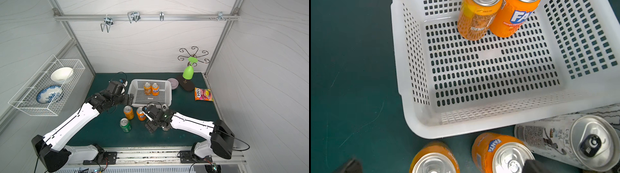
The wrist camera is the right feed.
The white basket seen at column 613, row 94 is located 279mm from the end effector's fingertips.
